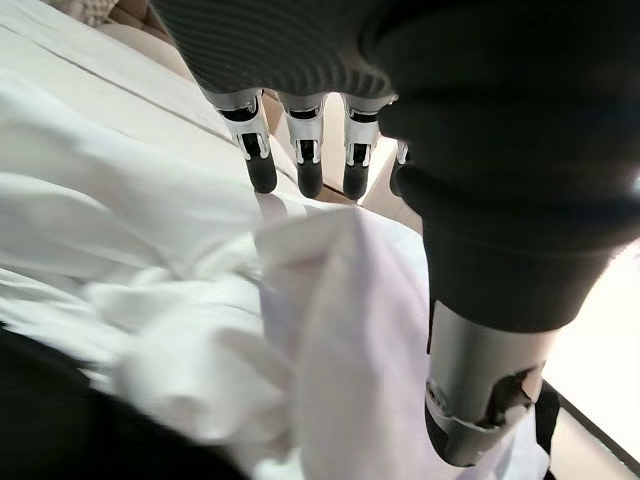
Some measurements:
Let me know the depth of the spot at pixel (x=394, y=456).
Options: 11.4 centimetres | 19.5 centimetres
11.4 centimetres
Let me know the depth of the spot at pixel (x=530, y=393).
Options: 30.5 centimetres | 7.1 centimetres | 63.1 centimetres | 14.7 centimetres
7.1 centimetres
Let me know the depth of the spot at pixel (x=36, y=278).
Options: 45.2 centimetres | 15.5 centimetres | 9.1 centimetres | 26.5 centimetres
15.5 centimetres
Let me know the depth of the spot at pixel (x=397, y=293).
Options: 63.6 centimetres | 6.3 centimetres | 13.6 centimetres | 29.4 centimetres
13.6 centimetres
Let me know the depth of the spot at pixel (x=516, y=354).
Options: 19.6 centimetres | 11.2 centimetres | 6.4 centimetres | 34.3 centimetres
6.4 centimetres
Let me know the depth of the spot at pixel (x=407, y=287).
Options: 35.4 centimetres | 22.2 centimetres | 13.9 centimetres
13.9 centimetres
